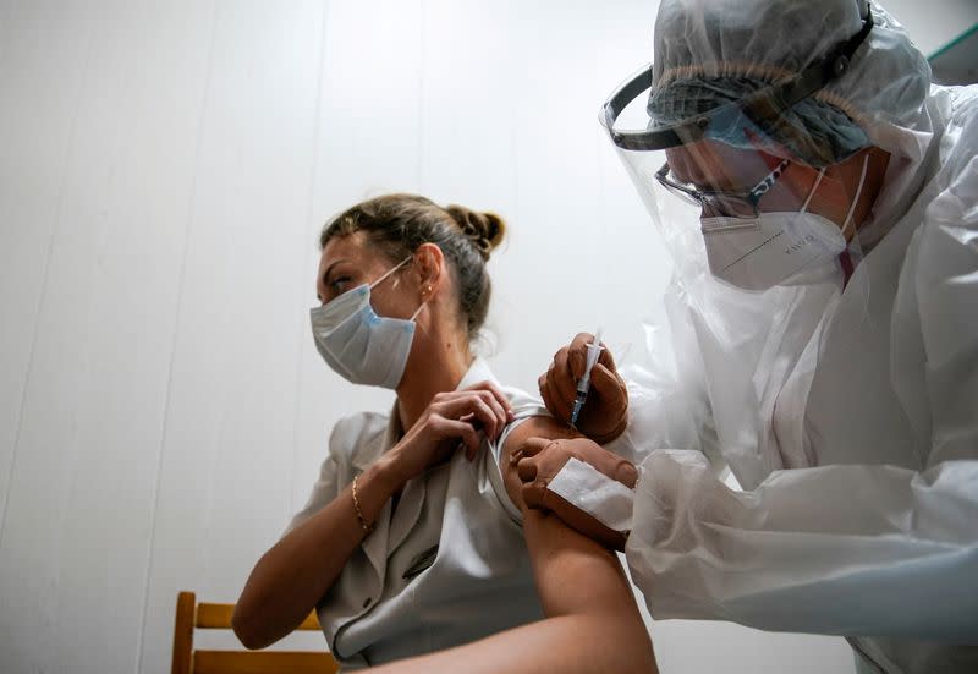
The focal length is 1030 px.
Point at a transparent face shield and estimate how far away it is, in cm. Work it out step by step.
Location: (745, 182)
Opposite edges: (600, 119), (855, 229)
Span in the image = √((855 - 600)² + (229 - 119)²) = 278 px
Physical span ≈ 22.5 cm
Depth = focal length × physical span / span in the image = 1030 × 22.5 / 278 = 83.4 cm
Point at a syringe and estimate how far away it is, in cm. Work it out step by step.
Location: (587, 377)
Opposite edges: (571, 427), (599, 329)
Span in the image = √((599 - 571)² + (427 - 329)²) = 102 px
Physical span ≈ 9.2 cm
Depth = focal length × physical span / span in the image = 1030 × 9.2 / 102 = 92.9 cm
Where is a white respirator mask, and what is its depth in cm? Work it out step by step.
Location: (773, 242)
Opposite edges: (709, 262), (851, 218)
Span in the image = √((851 - 709)² + (262 - 218)²) = 149 px
Physical span ≈ 12.3 cm
Depth = focal length × physical span / span in the image = 1030 × 12.3 / 149 = 85.0 cm
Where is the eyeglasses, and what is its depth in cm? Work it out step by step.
Location: (721, 197)
Opposite edges: (655, 179), (765, 193)
Span in the image = √((765 - 655)² + (193 - 179)²) = 111 px
Physical span ≈ 9.2 cm
Depth = focal length × physical span / span in the image = 1030 × 9.2 / 111 = 85.4 cm
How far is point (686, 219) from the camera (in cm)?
94.3
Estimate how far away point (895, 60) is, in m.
0.812
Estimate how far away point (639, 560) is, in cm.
77.2
